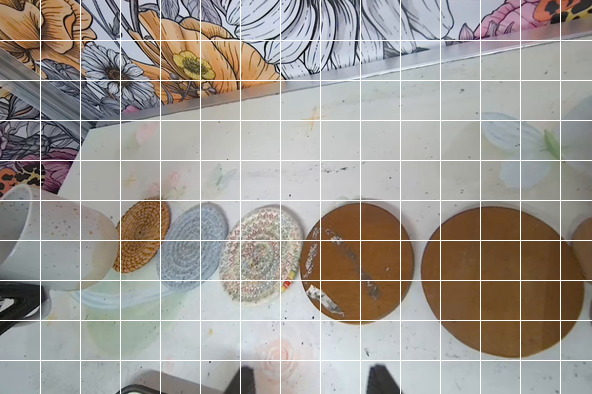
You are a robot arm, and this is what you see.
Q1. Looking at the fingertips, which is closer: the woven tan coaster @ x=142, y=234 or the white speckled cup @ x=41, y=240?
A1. The white speckled cup, it's closer.

